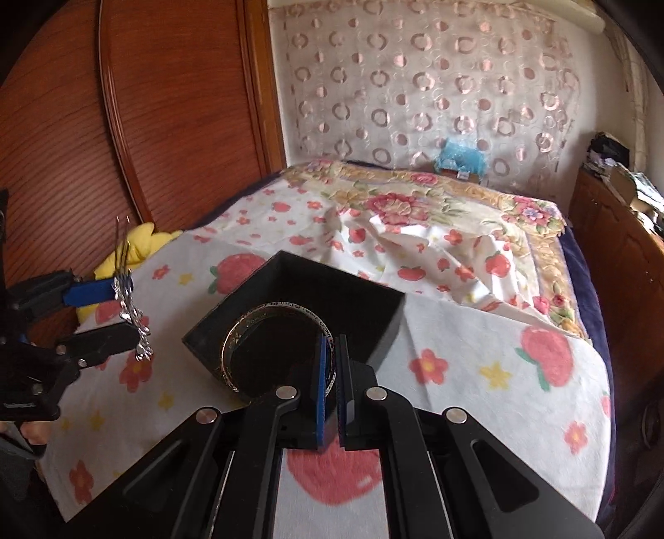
What is the depth value of pixel column 226, row 312?
About 20.3 centimeters.
What is the depth value of pixel column 245, row 197?
About 96.4 centimeters.
What is the depth value of pixel column 479, row 342?
About 20.9 centimeters.
What is the depth value of pixel column 269, row 133?
About 185.1 centimeters.
What is the depth value of pixel column 220, row 81?
About 77.6 centimeters.
What is the depth value of pixel column 379, row 270?
About 69.6 centimeters.
Find the depth of pixel column 307, row 110.
About 178.3 centimeters.
